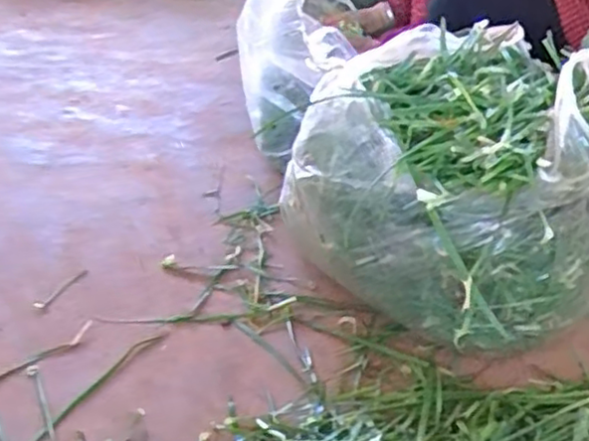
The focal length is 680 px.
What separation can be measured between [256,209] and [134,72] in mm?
906

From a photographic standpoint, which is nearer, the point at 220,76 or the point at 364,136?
the point at 364,136

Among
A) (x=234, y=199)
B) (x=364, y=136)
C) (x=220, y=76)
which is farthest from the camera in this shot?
(x=220, y=76)

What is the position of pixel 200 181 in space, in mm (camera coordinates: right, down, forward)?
(-210, -88, 1522)

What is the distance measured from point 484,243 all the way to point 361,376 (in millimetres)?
285

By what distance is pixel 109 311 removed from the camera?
1.197m

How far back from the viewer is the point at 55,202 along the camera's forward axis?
1483mm

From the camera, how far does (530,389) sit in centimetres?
101.9

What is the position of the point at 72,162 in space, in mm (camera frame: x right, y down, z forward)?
(-529, -138, 1614)

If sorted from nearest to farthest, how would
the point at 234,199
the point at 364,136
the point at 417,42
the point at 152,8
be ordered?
1. the point at 364,136
2. the point at 417,42
3. the point at 234,199
4. the point at 152,8

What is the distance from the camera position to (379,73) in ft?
3.547

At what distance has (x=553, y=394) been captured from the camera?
0.983 m

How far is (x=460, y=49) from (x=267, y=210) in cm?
53.1

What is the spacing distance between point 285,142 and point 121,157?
420 mm

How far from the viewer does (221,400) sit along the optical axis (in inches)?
40.79

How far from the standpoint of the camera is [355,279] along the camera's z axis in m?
1.071

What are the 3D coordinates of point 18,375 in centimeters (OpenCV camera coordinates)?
(-44.2, 24.9, 109.1)

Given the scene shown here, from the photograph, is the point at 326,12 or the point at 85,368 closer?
the point at 85,368

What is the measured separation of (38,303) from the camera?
1.222m

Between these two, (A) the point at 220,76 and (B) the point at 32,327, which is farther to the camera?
(A) the point at 220,76

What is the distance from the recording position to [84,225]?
55.12 inches

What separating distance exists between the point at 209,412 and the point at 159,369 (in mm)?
124

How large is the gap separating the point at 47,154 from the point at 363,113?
0.985 metres
